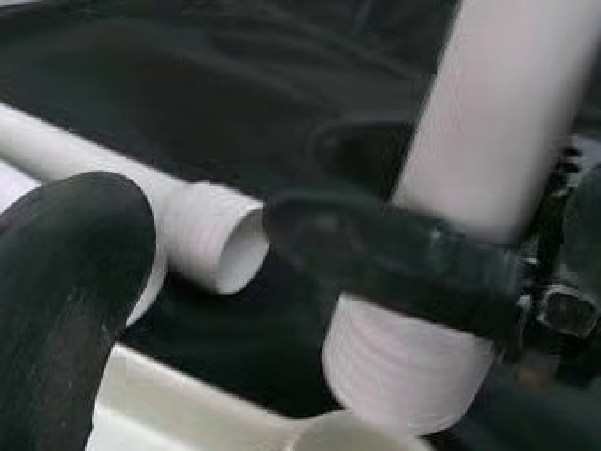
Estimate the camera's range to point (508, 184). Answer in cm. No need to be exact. 18
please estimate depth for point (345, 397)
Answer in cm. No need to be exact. 23
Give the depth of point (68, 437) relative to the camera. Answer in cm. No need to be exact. 8
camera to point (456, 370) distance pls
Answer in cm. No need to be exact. 21
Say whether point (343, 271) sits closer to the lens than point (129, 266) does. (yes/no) No
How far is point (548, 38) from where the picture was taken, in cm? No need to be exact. 16
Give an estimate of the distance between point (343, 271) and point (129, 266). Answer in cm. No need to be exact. 9
